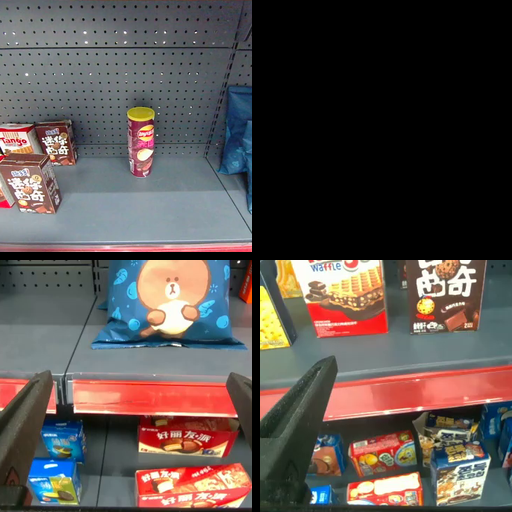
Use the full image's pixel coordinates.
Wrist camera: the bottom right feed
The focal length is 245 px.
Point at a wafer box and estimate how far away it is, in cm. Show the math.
Location: (341, 288)
Endpoints: (301, 291), (384, 285)
Apparent span = sqrt((384 - 301)^2 + (291 - 285)^2) = 83 px
True span ≈ 9.9 cm
Distance from the camera = focal length * true span / apparent span = 245 * 9.9 / 83 = 29.2 cm
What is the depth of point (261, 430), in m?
0.080
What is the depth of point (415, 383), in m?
0.263
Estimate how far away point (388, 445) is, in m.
0.535
